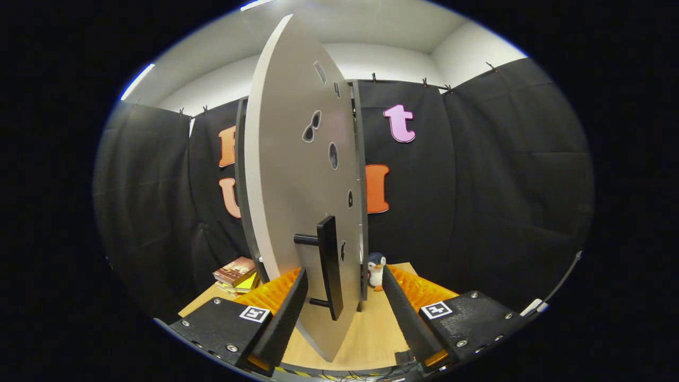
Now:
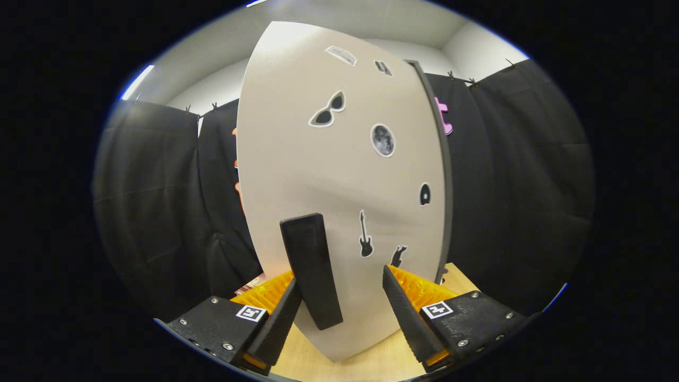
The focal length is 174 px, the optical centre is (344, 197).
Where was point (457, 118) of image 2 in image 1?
[422, 126]
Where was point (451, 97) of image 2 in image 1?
[419, 105]
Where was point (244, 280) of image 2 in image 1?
[222, 264]
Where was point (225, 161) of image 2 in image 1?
[212, 160]
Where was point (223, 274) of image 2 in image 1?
[205, 259]
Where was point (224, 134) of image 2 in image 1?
[211, 135]
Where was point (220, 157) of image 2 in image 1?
[207, 156]
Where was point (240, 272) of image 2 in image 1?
[218, 257]
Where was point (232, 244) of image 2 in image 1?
[214, 233]
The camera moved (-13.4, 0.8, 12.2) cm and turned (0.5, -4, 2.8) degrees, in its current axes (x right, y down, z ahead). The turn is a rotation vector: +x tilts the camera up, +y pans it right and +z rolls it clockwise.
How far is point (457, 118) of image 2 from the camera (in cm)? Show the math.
In image 1: (422, 126)
Lens distortion: too large to triangulate
Depth by eye: about 71.4 cm
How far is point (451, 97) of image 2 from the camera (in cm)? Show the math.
In image 1: (419, 105)
Lens distortion: too large to triangulate
Depth by eye: about 69.5 cm
